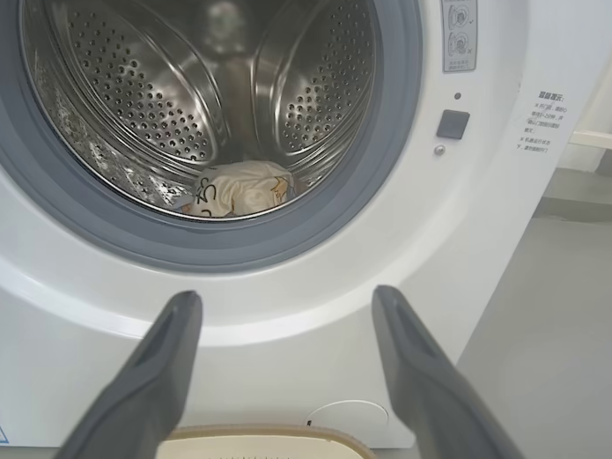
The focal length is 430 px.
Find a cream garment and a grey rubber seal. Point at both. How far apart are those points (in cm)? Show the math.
Cream garment: pixel (242, 188), depth: about 54.6 cm
Grey rubber seal: pixel (160, 240), depth: about 37.4 cm
Gap across the image: about 7.7 cm
Depth gap = 54.6 - 37.4 = 17.2 cm
Distance = sqrt(gap across the image^2 + depth gap^2) = sqrt(7.7^2 + 17.2^2) = 18.8 cm
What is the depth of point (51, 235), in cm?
35.0
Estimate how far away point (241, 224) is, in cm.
40.4
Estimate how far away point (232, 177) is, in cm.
55.7
